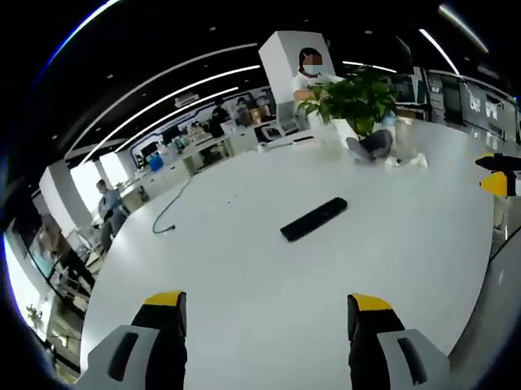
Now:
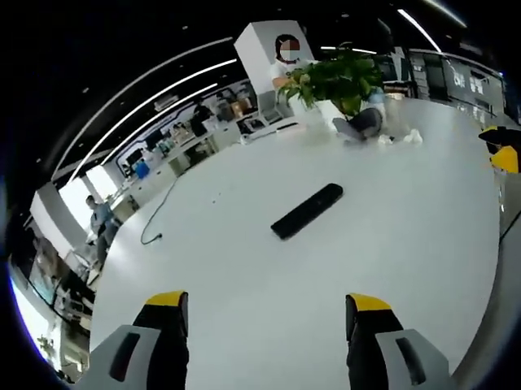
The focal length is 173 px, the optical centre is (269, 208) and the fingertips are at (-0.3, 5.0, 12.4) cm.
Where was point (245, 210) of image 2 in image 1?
[257, 214]
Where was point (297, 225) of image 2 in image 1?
[304, 230]
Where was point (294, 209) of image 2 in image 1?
[302, 216]
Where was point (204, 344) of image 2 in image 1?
[203, 340]
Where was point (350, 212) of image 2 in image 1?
[353, 224]
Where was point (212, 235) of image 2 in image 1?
[224, 233]
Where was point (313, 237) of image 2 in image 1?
[317, 242]
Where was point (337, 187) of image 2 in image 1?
[342, 201]
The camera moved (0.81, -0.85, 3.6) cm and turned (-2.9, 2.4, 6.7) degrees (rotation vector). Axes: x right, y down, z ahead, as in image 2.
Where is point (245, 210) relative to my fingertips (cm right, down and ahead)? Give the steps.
In image 1: (257, 214)
Lens distortion: small
Without the rotation = (257, 214) rotated by (2.9, -2.4, -6.7) degrees = (250, 207)
Shift in x = 250 - 245 = 5 px, too small to triangulate
Depth by eye ≈ 38.2 cm
Right of the camera ≈ -5.5 cm
Down from the camera ≈ 0.5 cm
Offset = (right, down, depth) - fingertips = (-5.5, 0.5, 38.2) - (-0.3, 5.0, 12.4) = (-5.2, -4.5, 25.8) cm
Between the fingers? no
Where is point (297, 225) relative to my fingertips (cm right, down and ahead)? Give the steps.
In image 1: (304, 230)
Lens distortion: small
Without the rotation = (304, 230) rotated by (2.9, -2.4, -6.7) degrees = (298, 217)
Shift in y = 217 - 225 = -8 px, too small to triangulate
Depth by eye ≈ 28.1 cm
Right of the camera = (x - centre x) × depth / focal length = (297 - 269) × 28.1 / 173 = 4.5 cm
Down from the camera = (y - centre y) × depth / focal length = (225 - 208) × 28.1 / 173 = 2.8 cm
Offset = (right, down, depth) - fingertips = (4.5, 2.8, 28.1) - (-0.3, 5.0, 12.4) = (4.8, -2.2, 15.7) cm
Between the fingers? no
